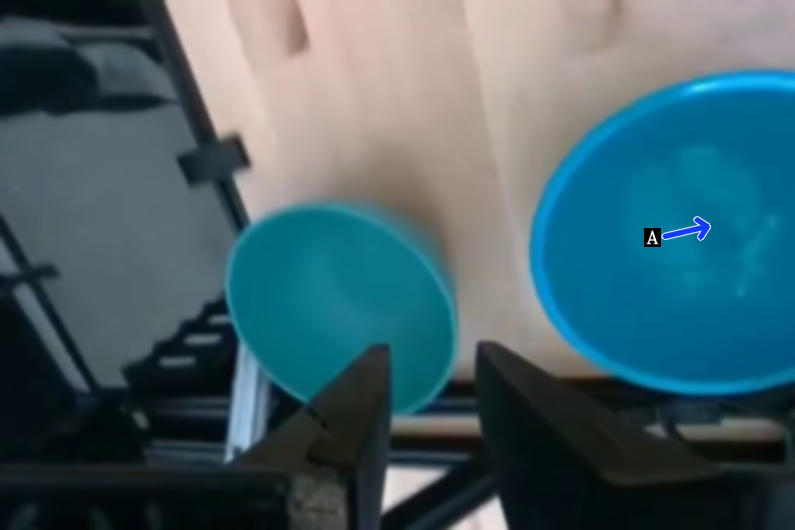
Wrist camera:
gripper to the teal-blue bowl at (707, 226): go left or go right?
right
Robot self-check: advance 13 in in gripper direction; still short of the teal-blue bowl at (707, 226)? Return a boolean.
false
